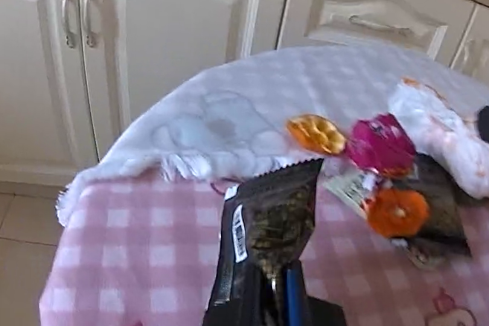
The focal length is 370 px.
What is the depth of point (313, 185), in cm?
13.6
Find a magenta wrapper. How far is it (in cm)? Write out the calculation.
Pixel: (378, 145)
Edges: (347, 134), (416, 153)
Apparent span = √((416 - 347)² + (153 - 134)²) = 72 px
Actual span ≈ 4.1 cm
Depth = focal length × actual span / apparent span = 370 × 4.1 / 72 = 21.1 cm
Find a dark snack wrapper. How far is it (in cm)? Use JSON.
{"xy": [276, 224], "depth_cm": 13.0}
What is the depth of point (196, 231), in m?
0.191
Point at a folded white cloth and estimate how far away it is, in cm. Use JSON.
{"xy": [242, 115], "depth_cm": 26.7}
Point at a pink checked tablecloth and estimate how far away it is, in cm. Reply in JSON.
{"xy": [158, 260], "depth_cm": 17.5}
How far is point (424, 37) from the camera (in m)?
0.716
